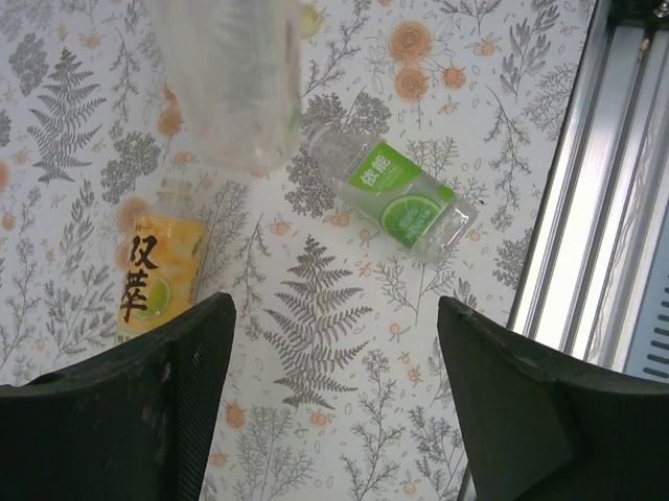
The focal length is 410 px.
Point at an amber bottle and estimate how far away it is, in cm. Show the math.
Position in the image: (153, 278)
Opposite edges: (128, 257), (199, 269)
Size in pixels = √((199 - 128)² + (269 - 257)²) = 72 px
Real size ≈ 6.1 cm
Distance from the camera = focal length · real size / size in pixels = 410 · 6.1 / 72 = 34.7 cm
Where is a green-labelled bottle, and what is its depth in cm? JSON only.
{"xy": [396, 198], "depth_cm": 31.5}
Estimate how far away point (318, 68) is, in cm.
40.0
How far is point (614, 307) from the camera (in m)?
0.329
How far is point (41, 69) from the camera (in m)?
0.470
